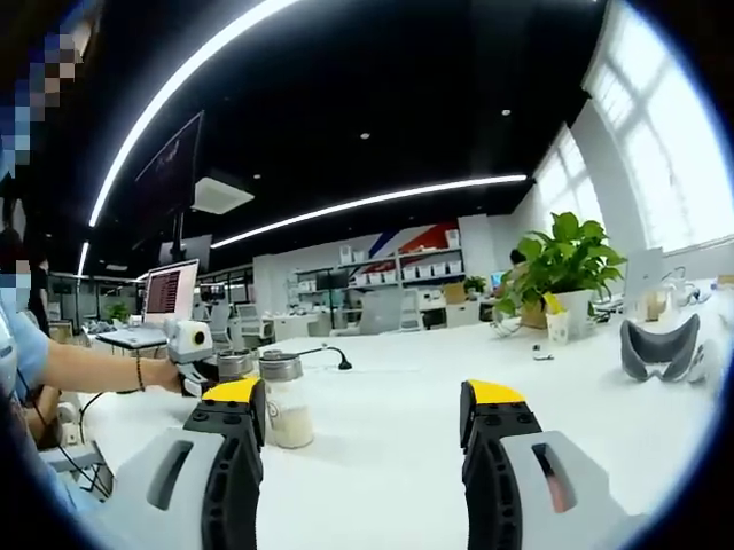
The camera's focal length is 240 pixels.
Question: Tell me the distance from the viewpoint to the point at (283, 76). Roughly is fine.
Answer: Approx. 137 centimetres.

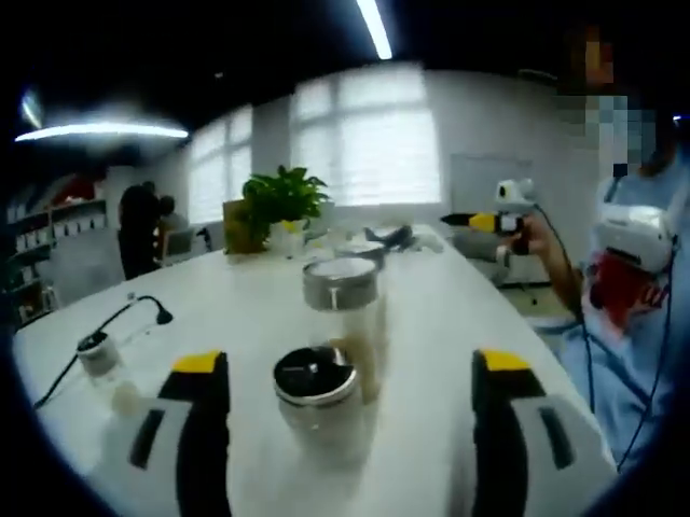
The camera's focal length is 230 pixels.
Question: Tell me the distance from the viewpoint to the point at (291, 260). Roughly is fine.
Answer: Approx. 78 centimetres.

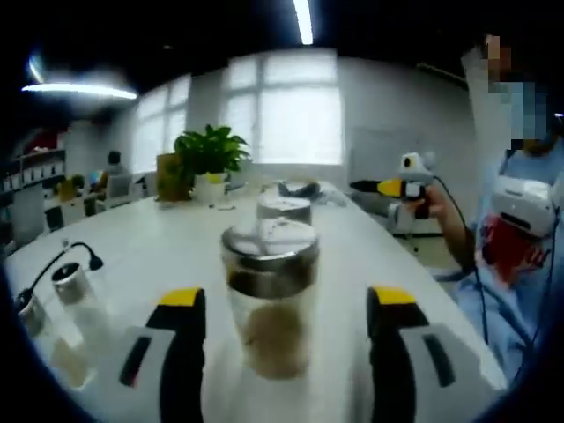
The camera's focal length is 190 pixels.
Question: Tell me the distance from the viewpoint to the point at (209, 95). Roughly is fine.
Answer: Approx. 225 centimetres.

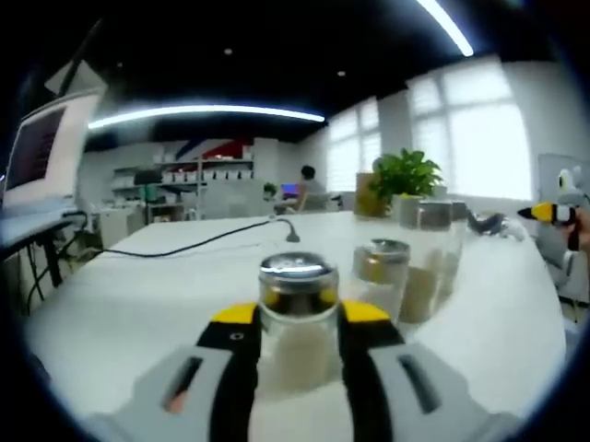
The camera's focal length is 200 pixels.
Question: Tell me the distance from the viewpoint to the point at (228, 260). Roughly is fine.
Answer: Approx. 36 centimetres.

